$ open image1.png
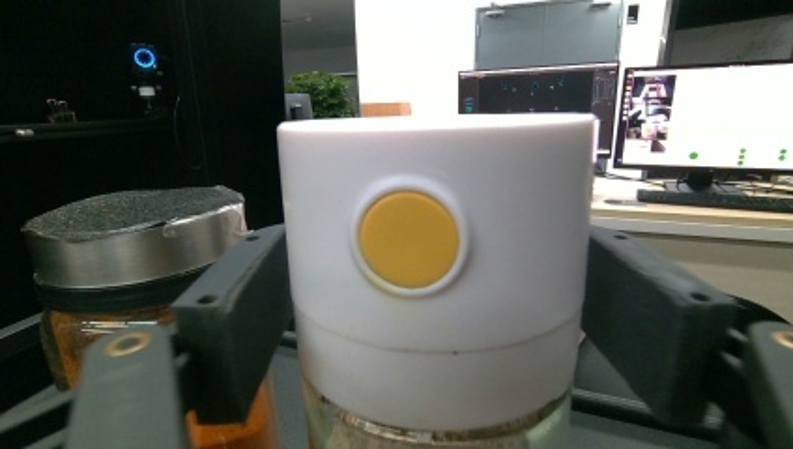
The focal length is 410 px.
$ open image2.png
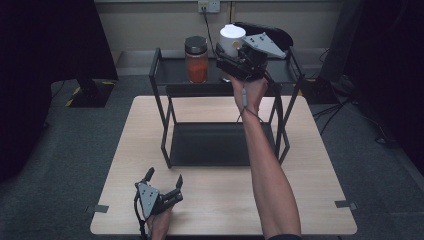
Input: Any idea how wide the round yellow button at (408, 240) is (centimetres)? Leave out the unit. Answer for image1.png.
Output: 1.5
